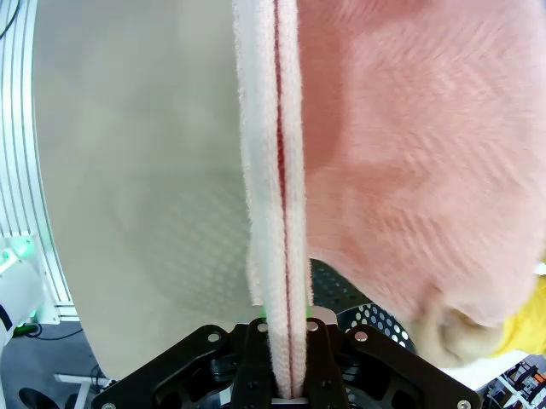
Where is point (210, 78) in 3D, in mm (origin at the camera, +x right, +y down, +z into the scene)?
(-95, -195, 424)

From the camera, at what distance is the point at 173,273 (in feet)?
1.641

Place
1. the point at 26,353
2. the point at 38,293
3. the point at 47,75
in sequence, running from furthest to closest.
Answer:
1. the point at 26,353
2. the point at 38,293
3. the point at 47,75

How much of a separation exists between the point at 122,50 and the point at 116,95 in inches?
2.80

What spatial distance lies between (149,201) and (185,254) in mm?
106

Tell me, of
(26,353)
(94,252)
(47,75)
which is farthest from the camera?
(26,353)

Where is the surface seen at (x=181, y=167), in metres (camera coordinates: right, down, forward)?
(-0.141, -0.065, 0.453)

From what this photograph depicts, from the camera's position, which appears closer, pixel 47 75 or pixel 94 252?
pixel 47 75

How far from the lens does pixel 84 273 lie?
46.4 cm

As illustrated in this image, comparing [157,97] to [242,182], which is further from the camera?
[242,182]

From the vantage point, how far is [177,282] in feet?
1.661

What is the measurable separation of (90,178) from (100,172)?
2.0 cm

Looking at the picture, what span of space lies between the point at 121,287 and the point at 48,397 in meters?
2.254

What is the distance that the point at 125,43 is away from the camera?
378 mm

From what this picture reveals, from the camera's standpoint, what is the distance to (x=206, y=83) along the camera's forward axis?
42.5cm

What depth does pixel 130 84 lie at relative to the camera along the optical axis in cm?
39.9

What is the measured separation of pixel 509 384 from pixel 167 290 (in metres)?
3.562

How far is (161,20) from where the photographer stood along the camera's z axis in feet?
1.246

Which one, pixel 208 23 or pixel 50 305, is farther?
pixel 50 305

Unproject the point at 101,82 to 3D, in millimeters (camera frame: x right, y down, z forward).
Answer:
(-261, -193, 387)

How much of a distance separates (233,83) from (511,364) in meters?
1.538

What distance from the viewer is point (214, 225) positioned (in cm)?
49.1

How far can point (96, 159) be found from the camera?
41.9cm
